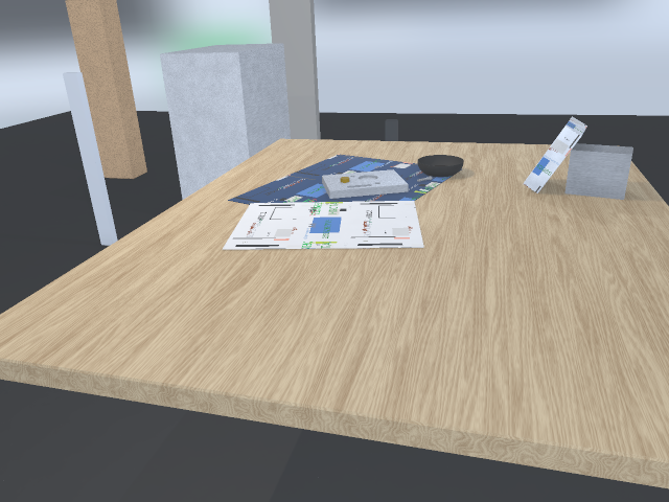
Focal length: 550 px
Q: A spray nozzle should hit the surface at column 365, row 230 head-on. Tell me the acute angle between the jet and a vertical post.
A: 0 deg
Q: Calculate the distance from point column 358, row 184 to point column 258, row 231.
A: 24.9 cm
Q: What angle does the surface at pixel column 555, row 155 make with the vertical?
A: 0 deg
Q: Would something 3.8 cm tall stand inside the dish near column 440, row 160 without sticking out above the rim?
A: no
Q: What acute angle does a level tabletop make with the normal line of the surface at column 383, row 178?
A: 89 deg
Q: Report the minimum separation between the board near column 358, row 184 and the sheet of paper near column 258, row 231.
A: 1.9 cm
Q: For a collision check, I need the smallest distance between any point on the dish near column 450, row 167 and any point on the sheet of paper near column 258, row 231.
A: 14.4 cm
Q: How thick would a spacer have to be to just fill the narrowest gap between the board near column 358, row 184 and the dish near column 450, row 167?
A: 5.3 cm
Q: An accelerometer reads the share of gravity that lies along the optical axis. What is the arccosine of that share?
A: 66 deg
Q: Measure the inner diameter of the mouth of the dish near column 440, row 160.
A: 9.1 cm
